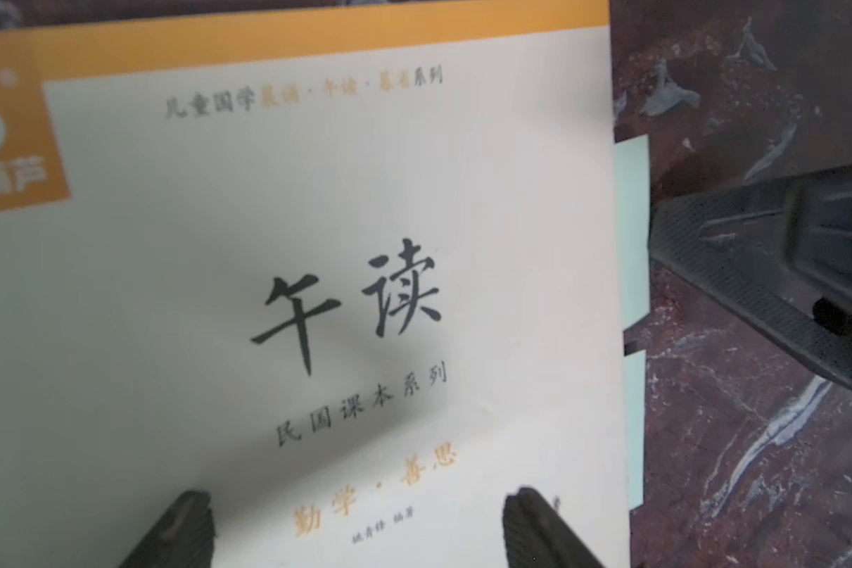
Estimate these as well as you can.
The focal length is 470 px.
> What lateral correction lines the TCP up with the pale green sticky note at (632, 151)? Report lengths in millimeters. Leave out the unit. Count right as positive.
+80
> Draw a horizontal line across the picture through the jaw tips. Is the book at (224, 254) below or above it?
above
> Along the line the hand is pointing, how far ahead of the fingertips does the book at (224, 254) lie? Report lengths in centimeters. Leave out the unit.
1.9
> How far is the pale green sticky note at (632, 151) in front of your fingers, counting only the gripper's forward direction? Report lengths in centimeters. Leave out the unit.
7.0
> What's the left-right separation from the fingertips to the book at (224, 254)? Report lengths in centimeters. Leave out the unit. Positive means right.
-2.6
